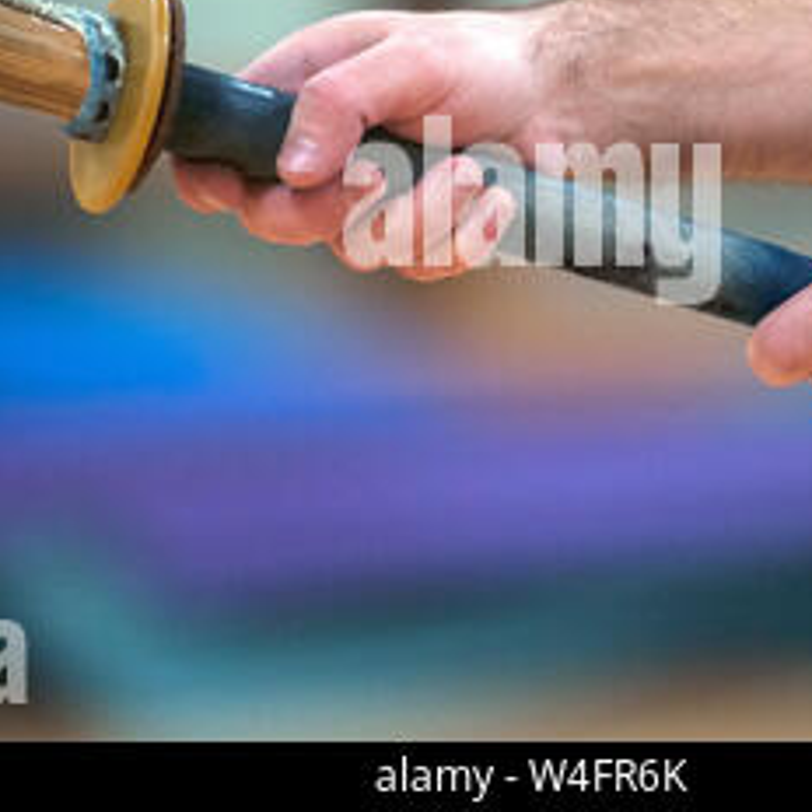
<question>would the black leather grip be more than 4 cm across</question>
<answer>No</answer>
